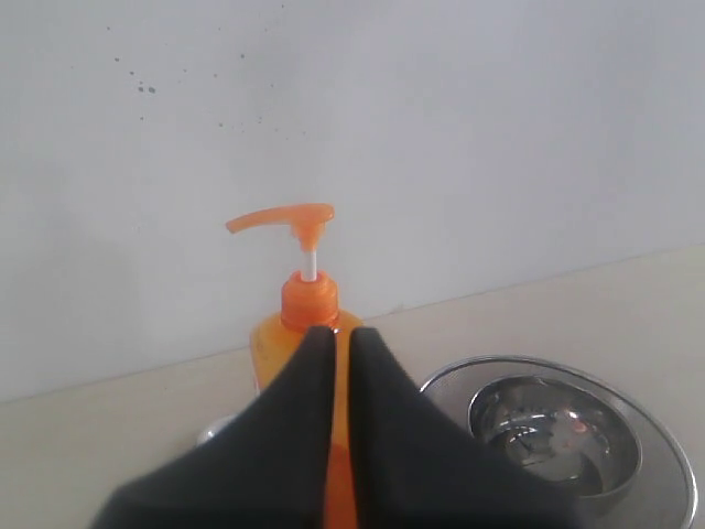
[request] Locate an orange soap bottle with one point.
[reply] 305,314
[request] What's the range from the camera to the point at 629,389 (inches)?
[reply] About 23.7 inches
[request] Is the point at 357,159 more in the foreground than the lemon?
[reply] No lemon in this image
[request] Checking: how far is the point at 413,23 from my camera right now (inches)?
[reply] About 22.5 inches
